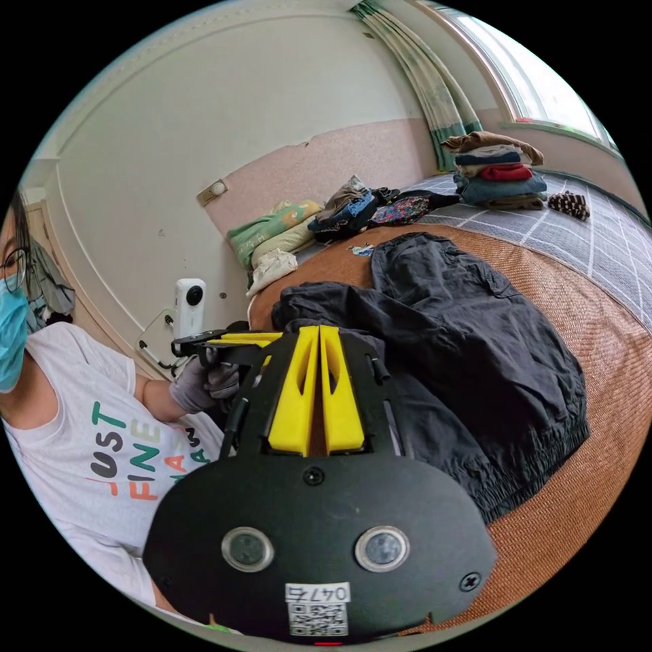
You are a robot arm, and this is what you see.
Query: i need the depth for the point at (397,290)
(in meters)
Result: 0.397 m
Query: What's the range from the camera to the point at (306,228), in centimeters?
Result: 103.5 cm
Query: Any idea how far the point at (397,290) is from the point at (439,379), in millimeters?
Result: 225 mm
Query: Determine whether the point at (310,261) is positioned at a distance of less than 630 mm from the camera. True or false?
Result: False
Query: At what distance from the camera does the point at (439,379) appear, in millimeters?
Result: 236 mm
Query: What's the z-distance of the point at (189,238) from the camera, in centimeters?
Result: 114.4 cm
